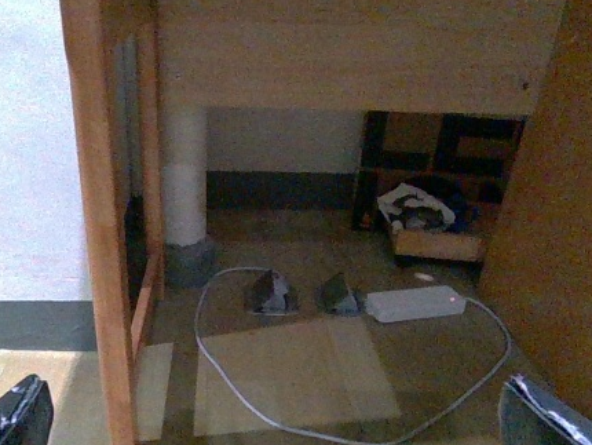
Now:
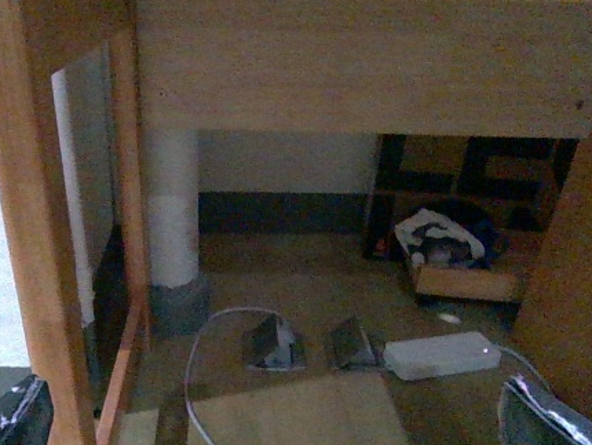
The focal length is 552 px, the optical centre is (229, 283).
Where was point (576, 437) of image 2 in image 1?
on the gripper
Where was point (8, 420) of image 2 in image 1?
on the gripper
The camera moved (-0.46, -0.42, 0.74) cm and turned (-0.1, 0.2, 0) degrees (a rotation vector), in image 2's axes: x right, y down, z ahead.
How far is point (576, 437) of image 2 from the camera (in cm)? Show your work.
Same point in image 1: it moves with the camera, so can't triangulate
Estimated depth ≈ 8.2 cm
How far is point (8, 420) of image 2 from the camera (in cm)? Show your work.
Same point in image 1: it moves with the camera, so can't triangulate
Estimated depth ≈ 8.5 cm
